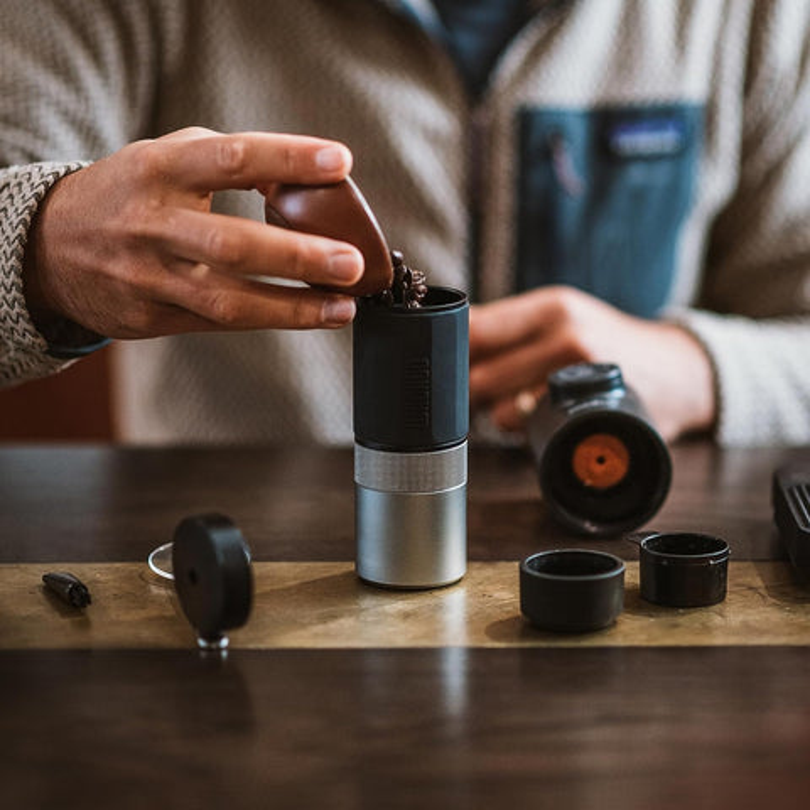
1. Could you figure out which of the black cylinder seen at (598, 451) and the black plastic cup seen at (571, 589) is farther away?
the black cylinder
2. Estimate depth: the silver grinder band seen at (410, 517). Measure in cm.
approx. 93.1 cm
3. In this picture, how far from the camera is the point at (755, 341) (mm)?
approx. 1332 mm
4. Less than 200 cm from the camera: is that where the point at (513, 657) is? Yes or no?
yes
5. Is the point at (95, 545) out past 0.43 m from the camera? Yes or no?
yes
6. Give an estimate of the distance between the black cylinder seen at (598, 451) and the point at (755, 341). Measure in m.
approx. 0.322 m
